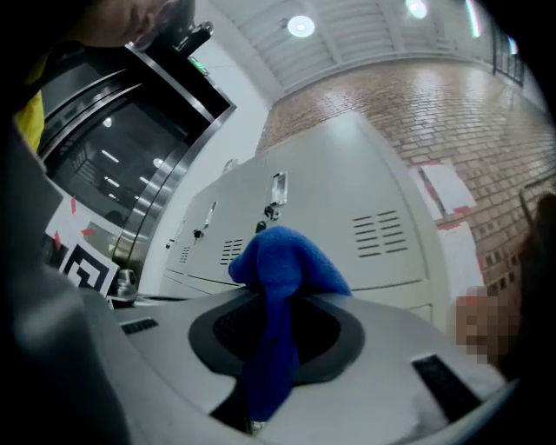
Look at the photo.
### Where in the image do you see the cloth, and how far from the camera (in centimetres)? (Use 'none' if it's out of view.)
<282, 265>, 9 cm

